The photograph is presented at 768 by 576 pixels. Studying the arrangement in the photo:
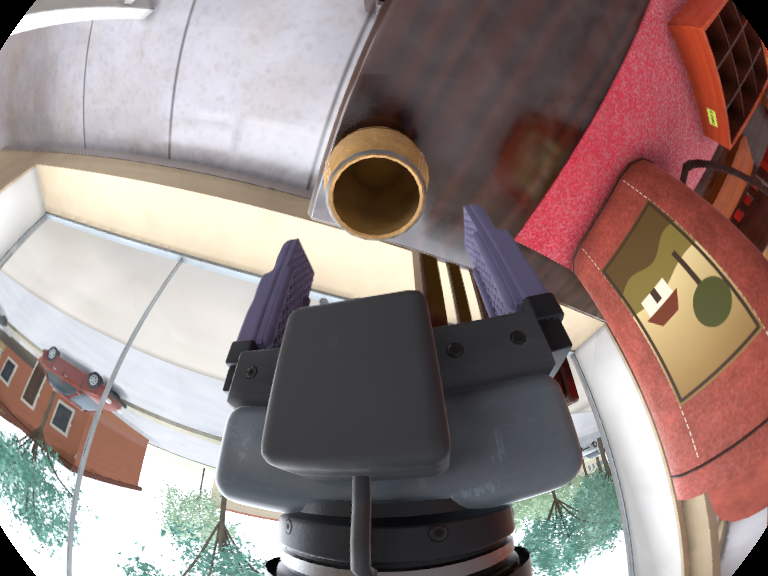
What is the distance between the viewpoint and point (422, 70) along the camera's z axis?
190 millimetres

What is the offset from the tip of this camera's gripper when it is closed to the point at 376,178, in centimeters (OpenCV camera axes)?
(-0.7, -8.3, 10.3)

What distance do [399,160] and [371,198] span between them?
9.7cm

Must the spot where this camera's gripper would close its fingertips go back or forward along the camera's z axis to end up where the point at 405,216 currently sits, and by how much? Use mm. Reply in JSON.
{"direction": "forward", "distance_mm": 74}

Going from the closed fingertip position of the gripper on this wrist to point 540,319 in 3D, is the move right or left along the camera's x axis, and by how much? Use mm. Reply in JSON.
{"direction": "right", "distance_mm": 51}

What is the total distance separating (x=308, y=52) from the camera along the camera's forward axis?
65.6cm

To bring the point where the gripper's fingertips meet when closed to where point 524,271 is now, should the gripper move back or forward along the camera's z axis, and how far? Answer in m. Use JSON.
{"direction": "back", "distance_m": 0.061}

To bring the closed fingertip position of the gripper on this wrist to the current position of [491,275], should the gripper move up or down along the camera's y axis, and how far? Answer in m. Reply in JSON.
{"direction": "down", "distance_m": 0.023}

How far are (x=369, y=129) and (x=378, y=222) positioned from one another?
0.086m

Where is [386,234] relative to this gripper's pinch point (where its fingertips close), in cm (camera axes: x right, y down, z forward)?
(0.2, -1.5, 5.8)

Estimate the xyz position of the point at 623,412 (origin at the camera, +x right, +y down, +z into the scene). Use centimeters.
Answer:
(143.2, 74.5, 105.6)

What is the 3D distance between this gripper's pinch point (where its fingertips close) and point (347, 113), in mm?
154

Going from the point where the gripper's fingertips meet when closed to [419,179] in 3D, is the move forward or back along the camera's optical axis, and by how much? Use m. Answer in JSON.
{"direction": "forward", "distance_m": 0.025}

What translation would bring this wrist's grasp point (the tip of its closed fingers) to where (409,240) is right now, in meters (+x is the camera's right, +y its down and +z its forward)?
(0.031, -0.029, 0.166)

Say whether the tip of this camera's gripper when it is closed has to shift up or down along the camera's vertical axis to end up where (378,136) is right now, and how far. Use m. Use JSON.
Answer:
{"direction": "up", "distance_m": 0.085}

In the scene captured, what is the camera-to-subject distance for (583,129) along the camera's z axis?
213mm

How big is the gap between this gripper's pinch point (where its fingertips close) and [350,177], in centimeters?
13.2

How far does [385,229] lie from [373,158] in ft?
0.264

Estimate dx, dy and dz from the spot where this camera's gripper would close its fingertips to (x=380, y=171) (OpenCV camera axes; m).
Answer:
(-0.003, -0.088, 0.098)

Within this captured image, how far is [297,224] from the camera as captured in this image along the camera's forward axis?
35.36 inches
